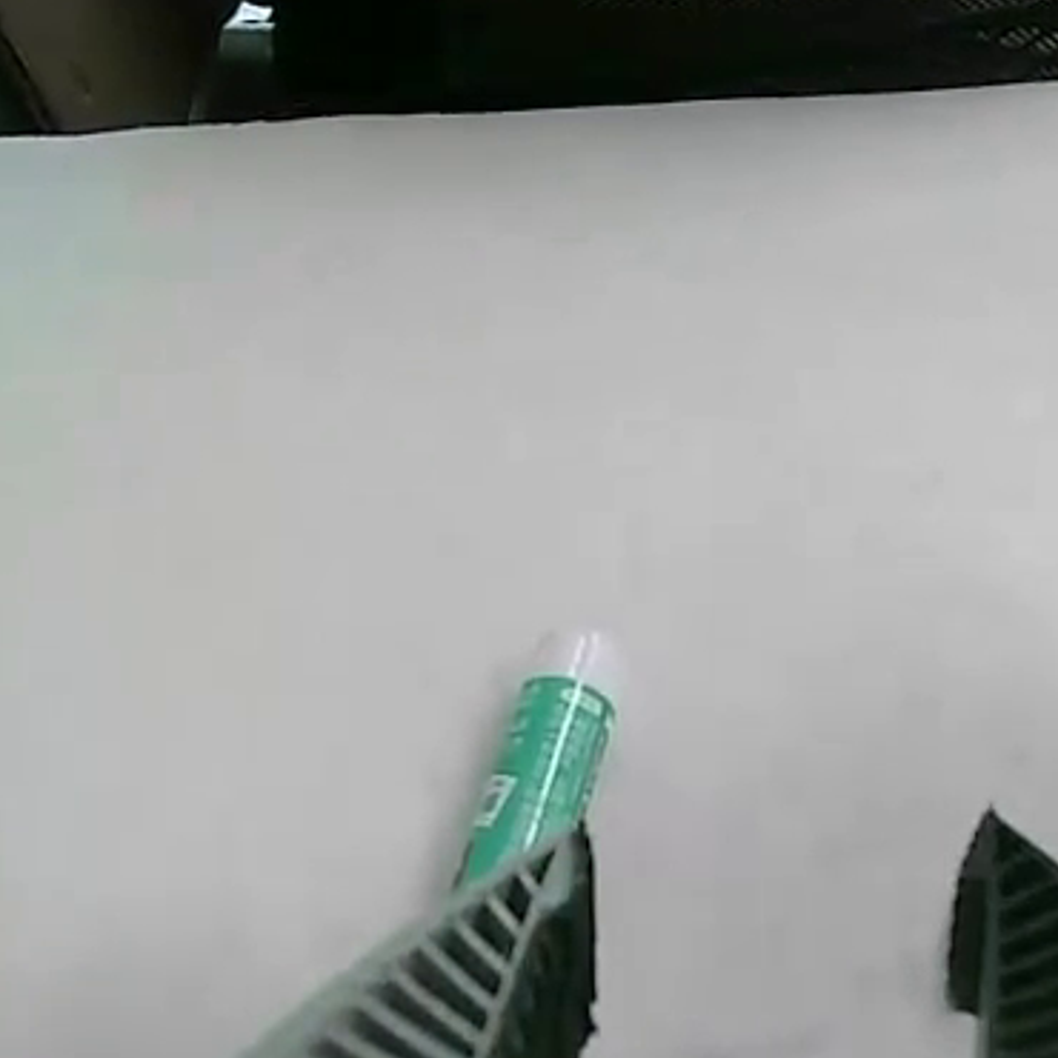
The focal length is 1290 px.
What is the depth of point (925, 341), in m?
0.328
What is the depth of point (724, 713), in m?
0.263
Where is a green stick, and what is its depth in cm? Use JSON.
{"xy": [541, 770], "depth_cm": 23.7}
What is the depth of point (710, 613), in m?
0.279
